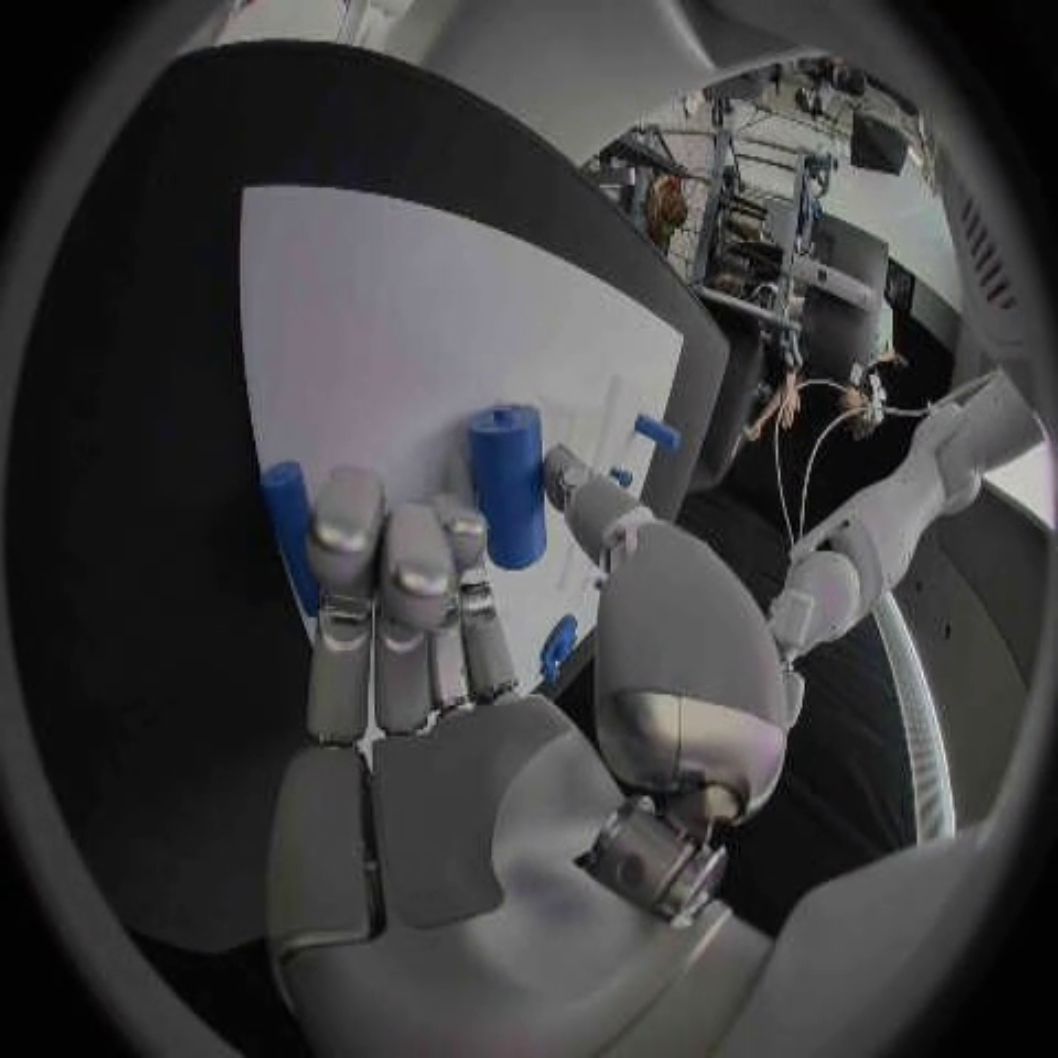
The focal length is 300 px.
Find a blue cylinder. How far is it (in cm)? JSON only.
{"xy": [505, 439], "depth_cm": 12.2}
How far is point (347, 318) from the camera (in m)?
0.08
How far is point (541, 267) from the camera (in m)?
0.12
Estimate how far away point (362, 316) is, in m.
0.08
